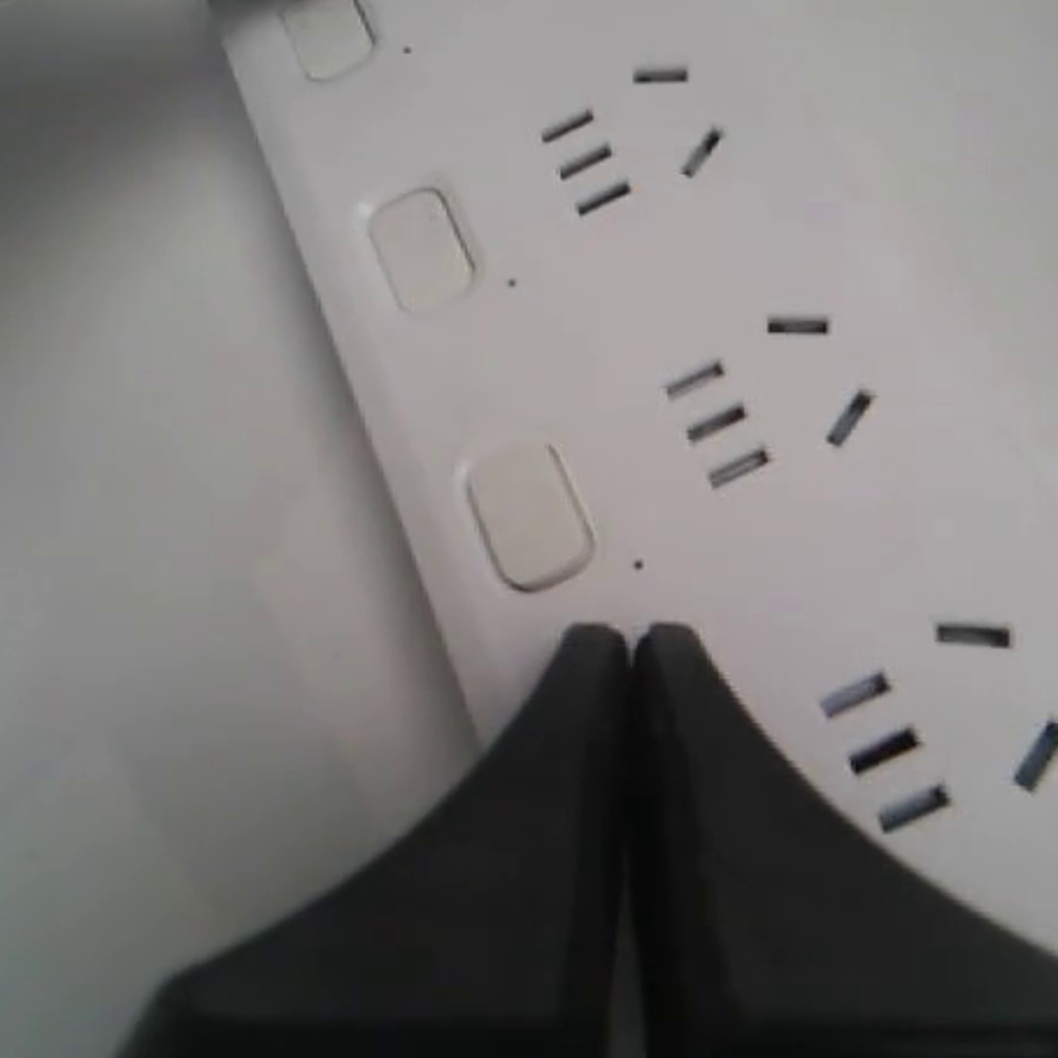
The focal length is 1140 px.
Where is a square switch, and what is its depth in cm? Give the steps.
Position in the image: (526, 515)
Endpoints: (500, 448), (557, 583)
Apparent size = sqrt((557 - 500)^2 + (583 - 448)^2) = 147 px
Physical size: about 1.8 cm
Depth = focal length * physical size / apparent size = 1140 * 1.8 / 147 = 14.0 cm
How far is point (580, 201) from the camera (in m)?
0.146
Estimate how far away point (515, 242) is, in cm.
14.6
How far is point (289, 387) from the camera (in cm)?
16.6
